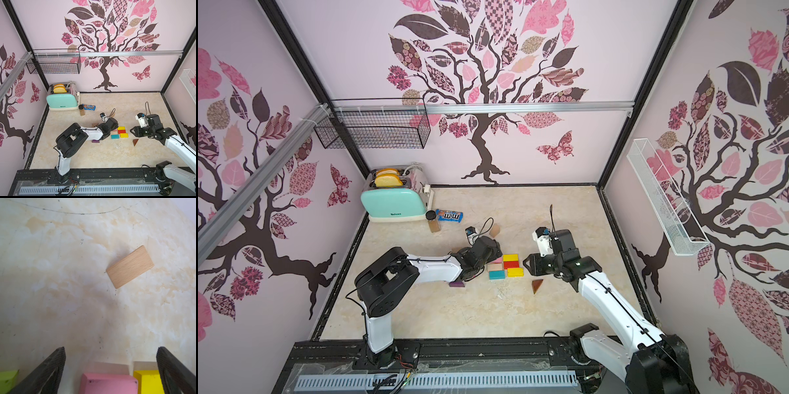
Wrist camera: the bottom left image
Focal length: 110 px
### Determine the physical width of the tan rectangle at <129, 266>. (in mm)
The width of the tan rectangle at <129, 266> is 28 mm.

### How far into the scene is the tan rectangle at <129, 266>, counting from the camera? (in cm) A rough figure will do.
The estimated depth of the tan rectangle at <129, 266> from the camera is 14 cm.

